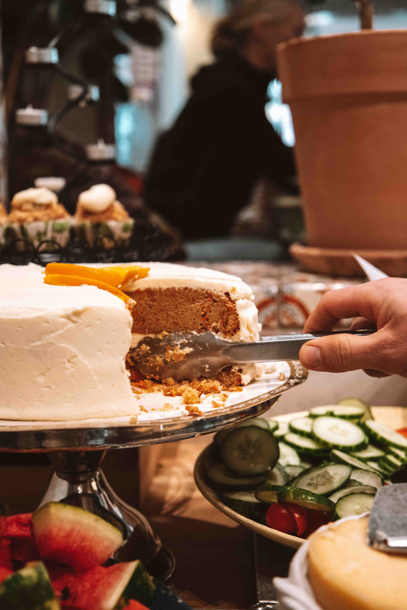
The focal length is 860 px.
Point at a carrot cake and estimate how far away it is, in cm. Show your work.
Pixel: (193, 309)
Edge pixels: (121, 287), (258, 330)
Size in the image = sqrt((258 - 121)^2 + (330 - 287)^2) = 144 px
Actual size ≈ 12.5 cm
Depth = focal length * actual size / size in the image = 860 * 12.5 / 144 = 74.7 cm
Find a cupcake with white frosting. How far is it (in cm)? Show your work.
Pixel: (38, 218)
Edge pixels: (10, 211), (71, 224)
Size in the image = sqrt((71 - 10)^2 + (224 - 211)^2) = 62 px
Actual size ≈ 7.0 cm
Depth = focal length * actual size / size in the image = 860 * 7.0 / 62 = 97.1 cm
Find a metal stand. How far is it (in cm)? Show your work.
Pixel: (109, 507)
Edge pixels: (52, 453), (171, 575)
Size in the image = sqrt((171 - 52)^2 + (575 - 453)^2) = 170 px
Actual size ≈ 14.0 cm
Depth = focal length * actual size / size in the image = 860 * 14.0 / 170 = 70.8 cm
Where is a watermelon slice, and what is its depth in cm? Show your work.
Pixel: (74, 535)
Edge pixels: (32, 522), (116, 549)
Size in the image = sqrt((116 - 32)^2 + (549 - 522)^2) = 88 px
Actual size ≈ 6.1 cm
Depth = focal length * actual size / size in the image = 860 * 6.1 / 88 = 59.6 cm
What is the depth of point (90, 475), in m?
0.705
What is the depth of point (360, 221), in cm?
99.5
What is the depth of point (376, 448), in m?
0.838
